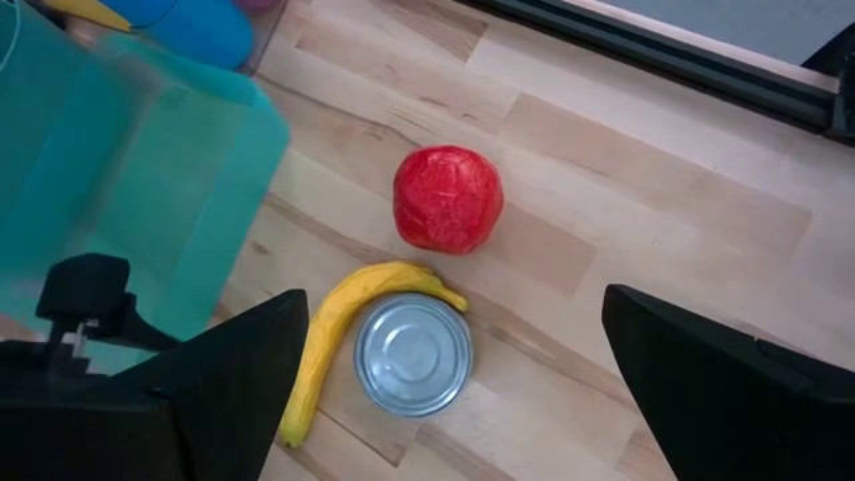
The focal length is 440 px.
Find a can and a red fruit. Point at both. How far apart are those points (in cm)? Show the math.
Can: pixel (414, 338), depth ≈ 31.3 cm
Red fruit: pixel (449, 198), depth ≈ 27.7 cm
Offset in the image plane ≈ 10.0 cm
Depth offset = 31.3 − 27.7 = 3.6 cm
Distance = √(offset in the image plane² + depth offset²) = √(10.0² + 3.6²) = 10.6 cm
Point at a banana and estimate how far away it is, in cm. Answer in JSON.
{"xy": [396, 275], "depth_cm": 32.3}
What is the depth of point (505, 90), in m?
0.36
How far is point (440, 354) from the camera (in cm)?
30.5
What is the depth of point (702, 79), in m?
0.31
